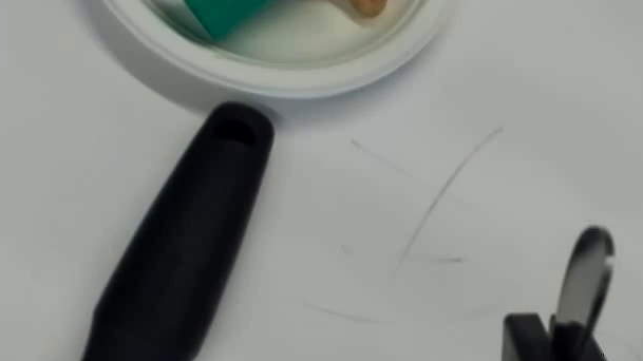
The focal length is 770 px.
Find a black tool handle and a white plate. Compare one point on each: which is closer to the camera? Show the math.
Black tool handle: at (164, 290), depth ≈ 25.5 cm
White plate: at (308, 53), depth ≈ 30.5 cm
Comparison: 25.5 < 30.5
Closer to the camera: black tool handle
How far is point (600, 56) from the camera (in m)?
0.346
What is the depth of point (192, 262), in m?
0.261
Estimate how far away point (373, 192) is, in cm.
30.6
